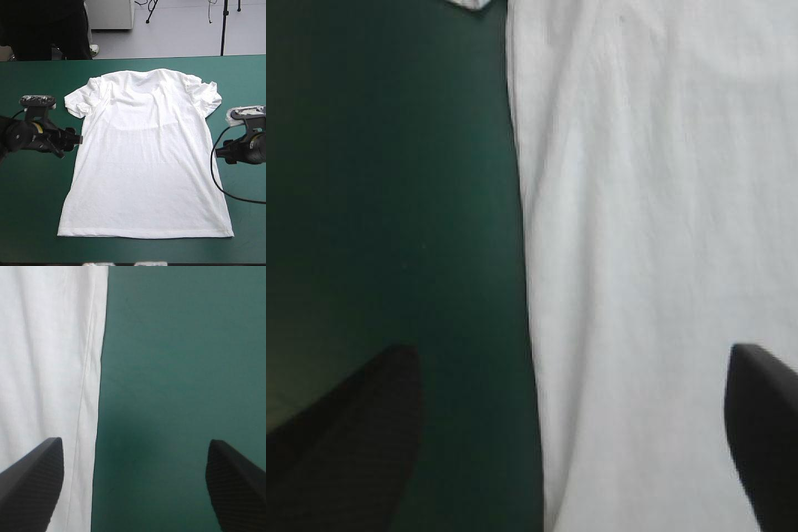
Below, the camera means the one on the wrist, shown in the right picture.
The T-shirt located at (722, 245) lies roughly 0.195 metres from the fingertips.
